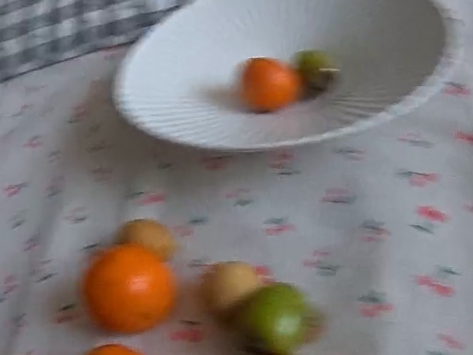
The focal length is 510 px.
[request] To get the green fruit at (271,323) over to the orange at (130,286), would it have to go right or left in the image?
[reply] left
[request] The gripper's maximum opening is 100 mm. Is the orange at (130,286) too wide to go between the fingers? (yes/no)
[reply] no
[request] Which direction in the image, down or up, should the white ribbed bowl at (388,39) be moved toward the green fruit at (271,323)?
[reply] down
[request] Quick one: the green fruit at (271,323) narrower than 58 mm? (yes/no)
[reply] yes
